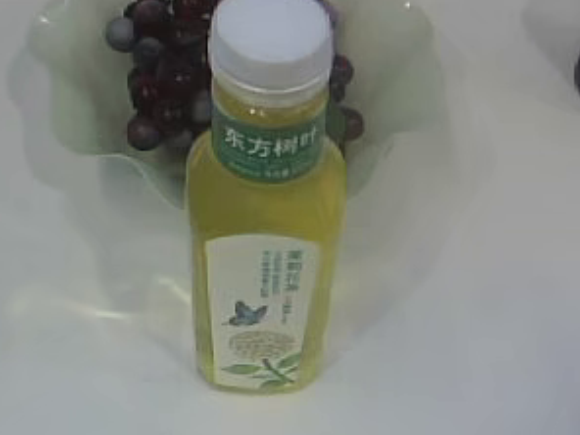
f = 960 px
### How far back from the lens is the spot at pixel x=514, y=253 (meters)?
0.52 meters

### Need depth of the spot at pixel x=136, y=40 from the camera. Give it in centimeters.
53 centimeters

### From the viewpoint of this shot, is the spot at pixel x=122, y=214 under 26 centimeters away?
nope

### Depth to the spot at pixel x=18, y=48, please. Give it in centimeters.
60 centimeters

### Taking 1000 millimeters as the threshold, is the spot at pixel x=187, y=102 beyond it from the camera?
nope

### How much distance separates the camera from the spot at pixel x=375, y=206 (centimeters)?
54 centimeters

